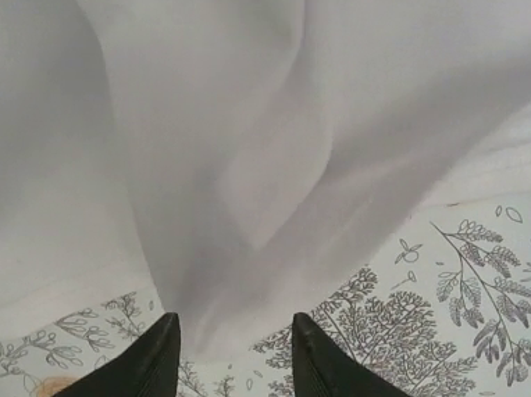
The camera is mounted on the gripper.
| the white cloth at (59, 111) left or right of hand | left |
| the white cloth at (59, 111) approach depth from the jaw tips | 7cm |
